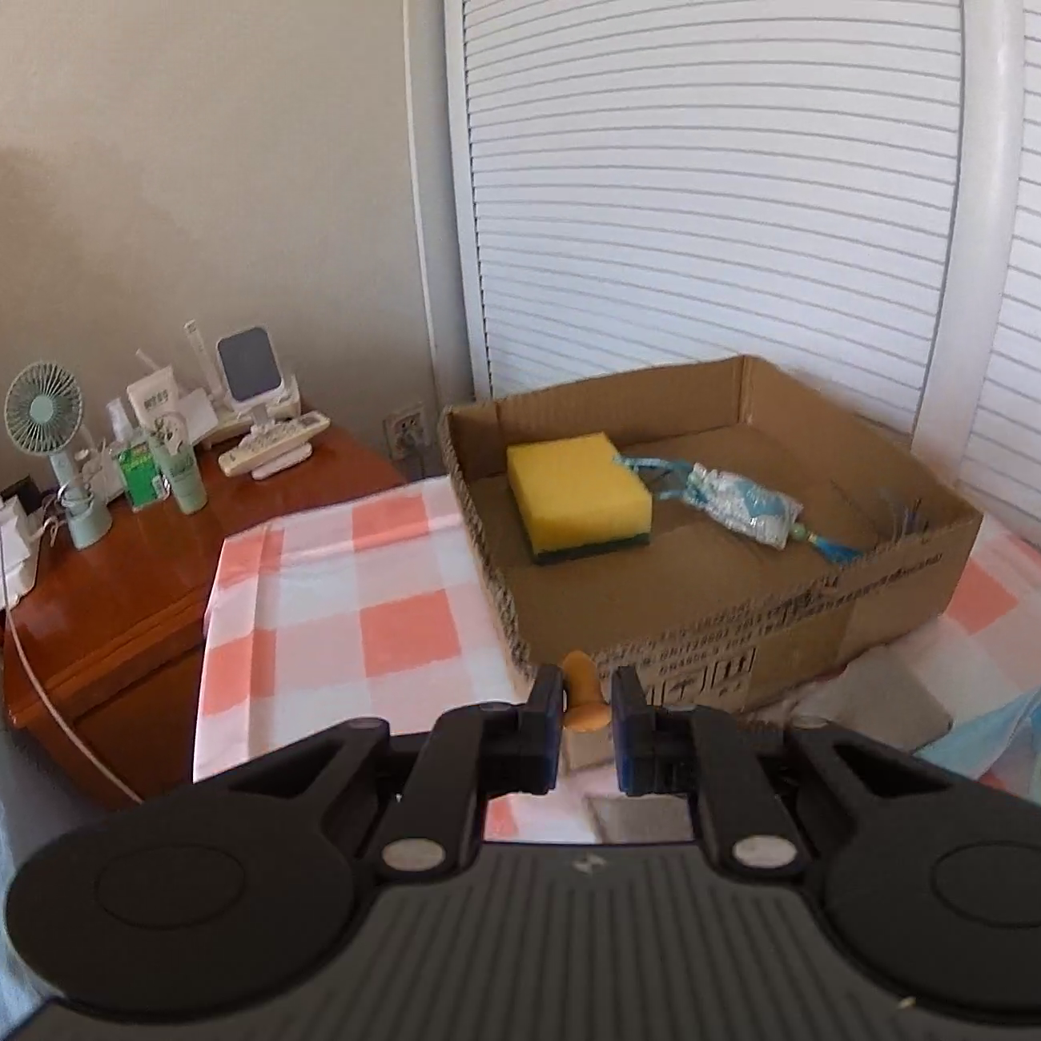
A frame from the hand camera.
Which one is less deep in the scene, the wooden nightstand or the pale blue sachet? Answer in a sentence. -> The pale blue sachet is the nearer one.
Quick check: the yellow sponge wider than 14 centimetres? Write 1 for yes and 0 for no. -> 0
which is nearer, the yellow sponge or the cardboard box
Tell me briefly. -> Looks like the cardboard box.
